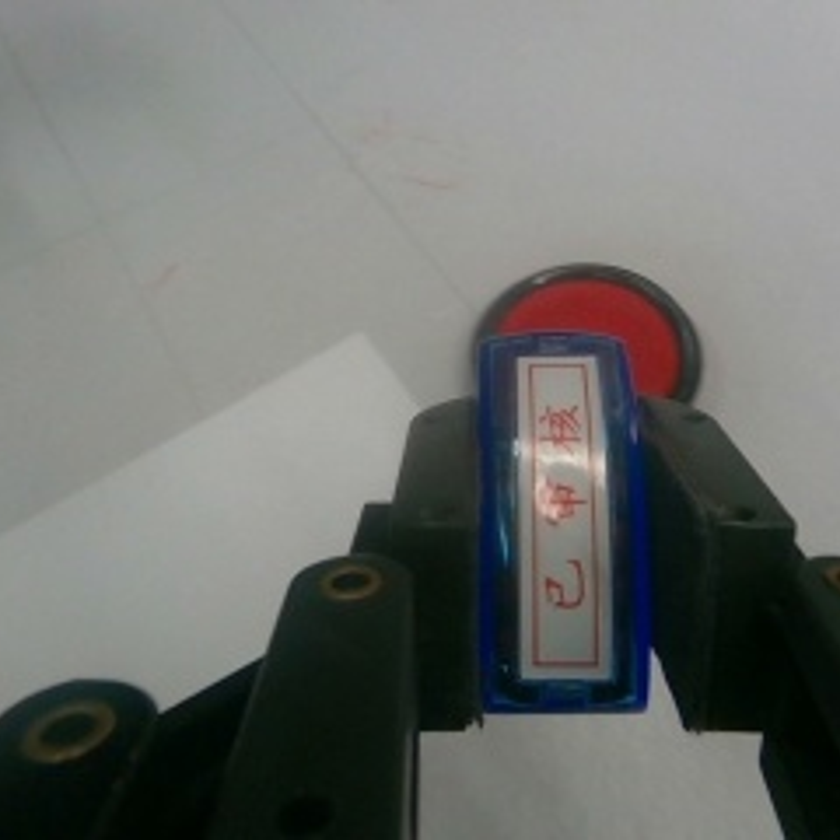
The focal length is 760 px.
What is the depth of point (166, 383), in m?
0.246
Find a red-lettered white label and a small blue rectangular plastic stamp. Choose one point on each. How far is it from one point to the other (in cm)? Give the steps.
Red-lettered white label: pixel (558, 407), depth ≈ 9.7 cm
Small blue rectangular plastic stamp: pixel (565, 568), depth ≈ 9.0 cm
Offset in the image plane ≈ 1.9 cm
Depth offset = 9.7 - 9.0 = 0.7 cm
Total distance = √(offset in the image plane² + depth offset²) = √(1.9² + 0.7²) = 2.0 cm
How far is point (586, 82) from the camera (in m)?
0.306
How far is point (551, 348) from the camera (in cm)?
10.5
